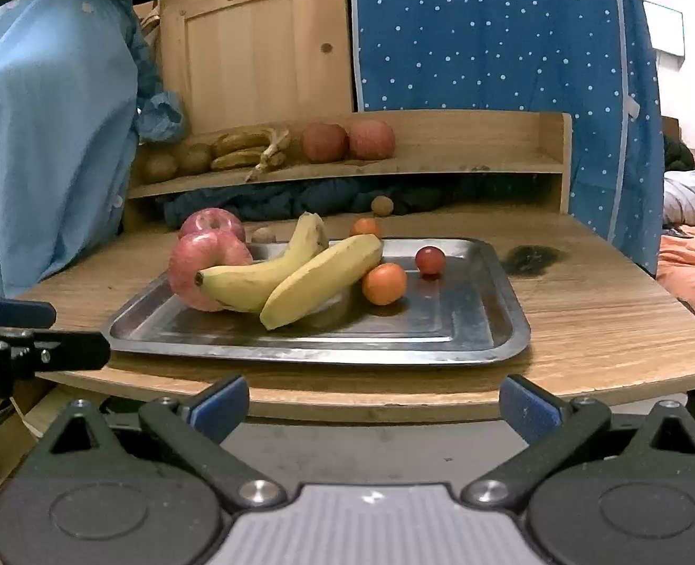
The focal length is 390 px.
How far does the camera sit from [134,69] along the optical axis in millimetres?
556

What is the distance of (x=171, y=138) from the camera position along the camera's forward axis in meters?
0.580

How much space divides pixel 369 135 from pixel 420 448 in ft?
1.425

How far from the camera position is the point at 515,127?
1.748ft

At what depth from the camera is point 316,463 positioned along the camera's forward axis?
0.194m

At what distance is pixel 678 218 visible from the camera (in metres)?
1.346

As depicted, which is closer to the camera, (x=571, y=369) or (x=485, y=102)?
(x=571, y=369)

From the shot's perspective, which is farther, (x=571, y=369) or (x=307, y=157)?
(x=307, y=157)

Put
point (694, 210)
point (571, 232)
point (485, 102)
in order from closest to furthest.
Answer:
point (571, 232)
point (485, 102)
point (694, 210)

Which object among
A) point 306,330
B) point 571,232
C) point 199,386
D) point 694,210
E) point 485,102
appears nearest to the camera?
point 199,386

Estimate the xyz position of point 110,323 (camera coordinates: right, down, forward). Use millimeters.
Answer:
(-188, 32, 267)

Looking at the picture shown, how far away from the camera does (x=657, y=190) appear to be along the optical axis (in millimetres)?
454

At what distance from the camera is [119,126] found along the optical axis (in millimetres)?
519

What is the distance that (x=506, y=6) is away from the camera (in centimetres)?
44.8

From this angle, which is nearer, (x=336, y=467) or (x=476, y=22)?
(x=336, y=467)

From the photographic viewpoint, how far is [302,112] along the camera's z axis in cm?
59.0

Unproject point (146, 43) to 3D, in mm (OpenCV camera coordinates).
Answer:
(-402, -465, 587)

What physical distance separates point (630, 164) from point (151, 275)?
67.9cm

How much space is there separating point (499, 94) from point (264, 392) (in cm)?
55.8

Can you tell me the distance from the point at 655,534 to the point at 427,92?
0.625 m

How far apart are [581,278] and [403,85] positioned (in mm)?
419

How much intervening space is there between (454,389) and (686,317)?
7.75 inches

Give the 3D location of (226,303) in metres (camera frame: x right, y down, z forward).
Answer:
(-0.080, 0.014, 0.250)
